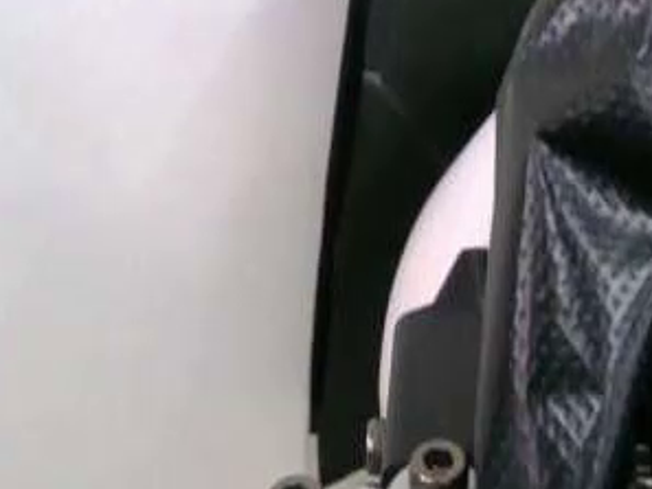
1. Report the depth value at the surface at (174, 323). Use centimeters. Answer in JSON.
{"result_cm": 40.5}
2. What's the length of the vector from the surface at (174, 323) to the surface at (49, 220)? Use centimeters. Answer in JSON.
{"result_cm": 7.3}
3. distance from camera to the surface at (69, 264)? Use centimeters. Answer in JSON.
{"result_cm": 38.6}
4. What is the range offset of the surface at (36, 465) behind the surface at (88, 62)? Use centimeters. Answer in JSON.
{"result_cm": 7.9}
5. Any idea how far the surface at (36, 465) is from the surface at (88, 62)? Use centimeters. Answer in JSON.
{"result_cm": 18.5}
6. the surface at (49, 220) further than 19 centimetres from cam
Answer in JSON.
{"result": true}
